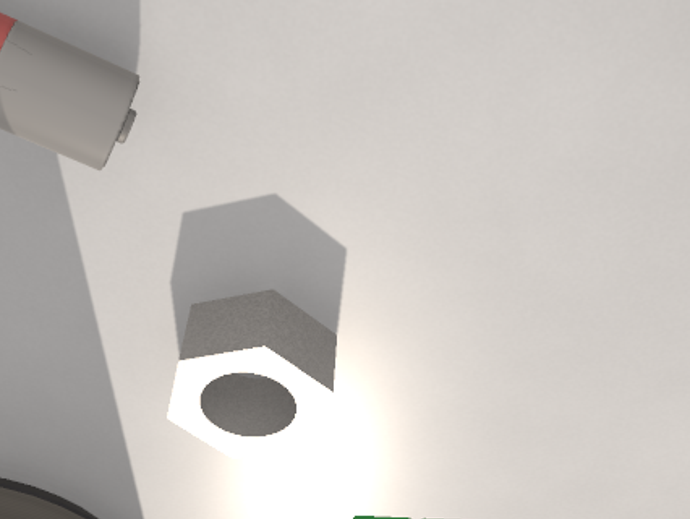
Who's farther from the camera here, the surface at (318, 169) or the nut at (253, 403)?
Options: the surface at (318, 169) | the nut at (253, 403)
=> the nut at (253, 403)
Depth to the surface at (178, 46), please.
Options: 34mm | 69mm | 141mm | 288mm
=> 141mm
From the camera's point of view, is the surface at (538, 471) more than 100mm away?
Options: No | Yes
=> Yes
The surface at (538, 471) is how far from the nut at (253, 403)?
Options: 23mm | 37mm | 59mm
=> 59mm
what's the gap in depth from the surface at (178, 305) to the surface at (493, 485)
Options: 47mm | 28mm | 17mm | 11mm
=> 28mm
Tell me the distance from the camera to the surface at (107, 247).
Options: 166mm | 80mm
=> 166mm
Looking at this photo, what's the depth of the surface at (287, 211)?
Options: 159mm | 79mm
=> 159mm
